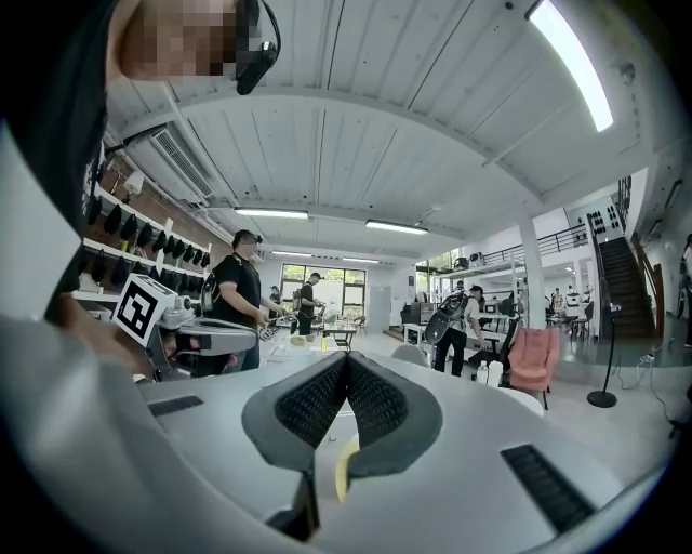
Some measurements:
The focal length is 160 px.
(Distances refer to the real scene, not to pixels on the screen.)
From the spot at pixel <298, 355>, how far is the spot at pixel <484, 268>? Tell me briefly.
It's about 10.4 ft.
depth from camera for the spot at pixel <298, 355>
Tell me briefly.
Roughly 3.9 ft from the viewpoint.
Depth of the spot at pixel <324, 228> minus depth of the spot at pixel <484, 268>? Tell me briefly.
By about 4.8 ft.
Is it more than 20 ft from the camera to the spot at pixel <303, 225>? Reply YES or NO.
NO
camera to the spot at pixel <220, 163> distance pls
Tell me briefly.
Roughly 5.6 ft from the viewpoint.
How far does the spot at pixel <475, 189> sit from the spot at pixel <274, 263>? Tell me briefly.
Approximately 17.3 ft.
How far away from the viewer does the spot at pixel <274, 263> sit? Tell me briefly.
16.2 ft.
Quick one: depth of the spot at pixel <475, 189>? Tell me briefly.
That's 6.4 ft.
